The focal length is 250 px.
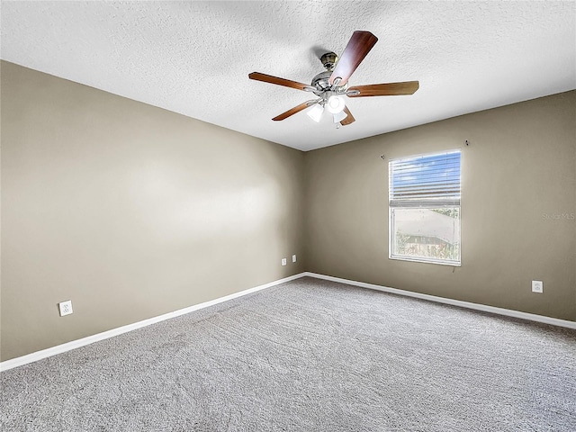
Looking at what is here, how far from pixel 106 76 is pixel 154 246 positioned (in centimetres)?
173

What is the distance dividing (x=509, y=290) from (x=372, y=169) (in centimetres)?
231

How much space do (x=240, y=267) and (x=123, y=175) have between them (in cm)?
196

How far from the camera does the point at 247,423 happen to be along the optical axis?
1.46m

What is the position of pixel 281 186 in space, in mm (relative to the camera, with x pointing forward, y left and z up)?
(4484, 121, 522)

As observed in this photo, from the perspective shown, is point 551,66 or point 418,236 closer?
point 551,66

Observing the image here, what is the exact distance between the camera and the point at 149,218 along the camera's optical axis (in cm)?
286

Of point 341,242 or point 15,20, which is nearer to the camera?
point 15,20

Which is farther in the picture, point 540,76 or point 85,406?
point 540,76

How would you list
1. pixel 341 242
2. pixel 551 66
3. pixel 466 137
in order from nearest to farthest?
pixel 551 66, pixel 466 137, pixel 341 242

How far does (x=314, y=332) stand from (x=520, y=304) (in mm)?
2413

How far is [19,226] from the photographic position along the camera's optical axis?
2.08 metres

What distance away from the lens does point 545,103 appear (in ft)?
8.88

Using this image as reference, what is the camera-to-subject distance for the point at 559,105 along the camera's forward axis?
8.66 feet

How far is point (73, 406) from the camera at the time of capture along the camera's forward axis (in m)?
1.61

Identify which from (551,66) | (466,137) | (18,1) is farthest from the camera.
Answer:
(466,137)

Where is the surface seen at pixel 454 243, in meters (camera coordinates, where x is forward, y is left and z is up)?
(3.36, -2.22, -0.37)

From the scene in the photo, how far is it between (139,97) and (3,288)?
208cm

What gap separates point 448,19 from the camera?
1619 millimetres

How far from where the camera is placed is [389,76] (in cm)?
228

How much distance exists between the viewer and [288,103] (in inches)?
110

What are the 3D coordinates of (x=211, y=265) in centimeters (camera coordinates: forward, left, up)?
(346, 105, -68)

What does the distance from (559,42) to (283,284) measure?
4.04 m
